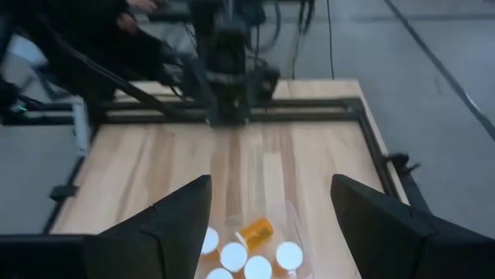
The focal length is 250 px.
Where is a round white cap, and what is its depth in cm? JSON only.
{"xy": [289, 252], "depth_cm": 41.5}
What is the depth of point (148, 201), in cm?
54.5
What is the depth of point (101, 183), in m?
0.570
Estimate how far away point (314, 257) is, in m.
0.474
